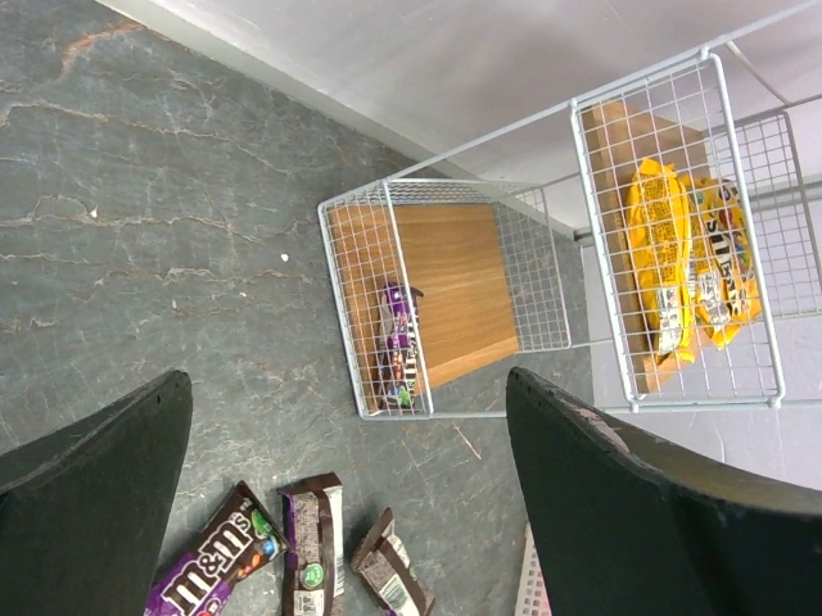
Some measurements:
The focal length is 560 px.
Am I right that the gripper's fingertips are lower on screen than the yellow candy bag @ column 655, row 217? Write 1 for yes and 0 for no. 1.
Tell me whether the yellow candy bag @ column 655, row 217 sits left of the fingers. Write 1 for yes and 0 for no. 0
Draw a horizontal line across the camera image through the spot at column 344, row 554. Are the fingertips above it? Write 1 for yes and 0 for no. 1.
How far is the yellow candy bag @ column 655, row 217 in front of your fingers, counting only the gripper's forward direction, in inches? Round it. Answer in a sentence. Along the gripper's pointing direction, the yellow candy bag @ column 655, row 217 lies ahead of the fingertips by 7 in.
